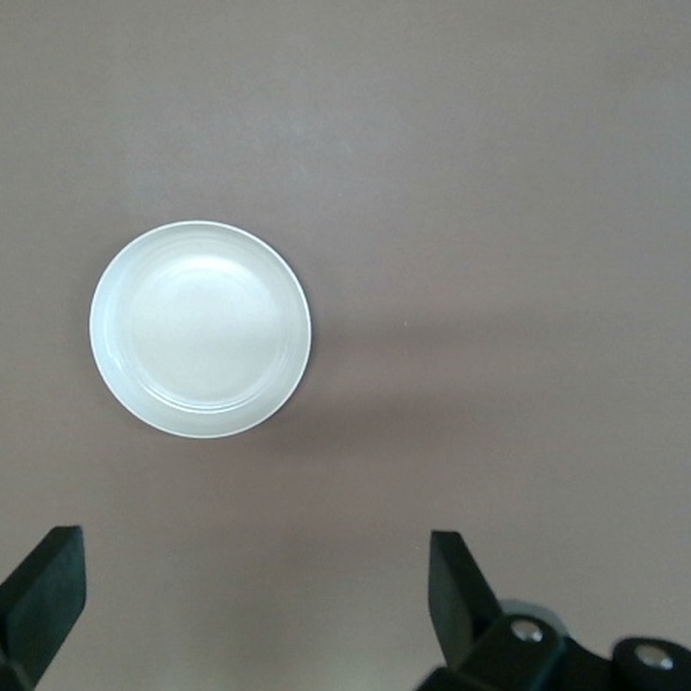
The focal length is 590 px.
Which way, and how far, should the hand shift sideways to be centered on the pale round plate seen at (200,315) in mm? A rough figure will do. Tell me briefly.

About 78 mm left, I think.

how far forward along the gripper's pointing direction is the pale round plate seen at (200,315) relative to the finger tips
I need it in mm. A rough figure will do. Tell me briefly.

384 mm or so.

State the up/down offset of the pale round plate seen at (200,315) from the gripper's pointing line in the gripper's own frame. I need it in mm. A rough figure will do. Answer in a sentence.

Go 28 mm up.

